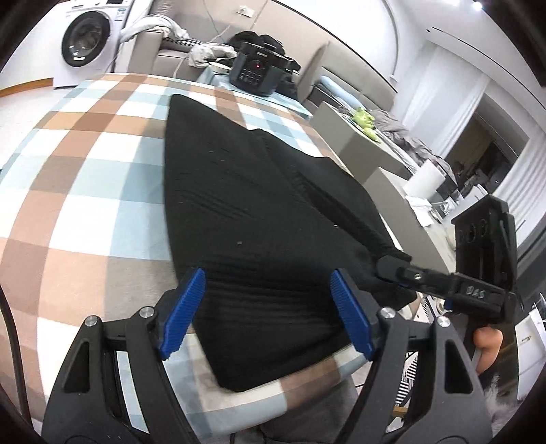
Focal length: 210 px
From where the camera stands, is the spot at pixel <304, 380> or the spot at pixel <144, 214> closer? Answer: spot at pixel <304, 380>
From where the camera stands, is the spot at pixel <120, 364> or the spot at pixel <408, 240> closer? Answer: spot at pixel <120, 364>
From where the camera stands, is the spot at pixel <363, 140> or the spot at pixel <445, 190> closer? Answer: spot at pixel <445, 190>
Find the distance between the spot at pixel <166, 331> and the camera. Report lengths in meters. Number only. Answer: 0.064
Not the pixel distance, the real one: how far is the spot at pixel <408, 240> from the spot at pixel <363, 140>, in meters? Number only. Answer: 0.564
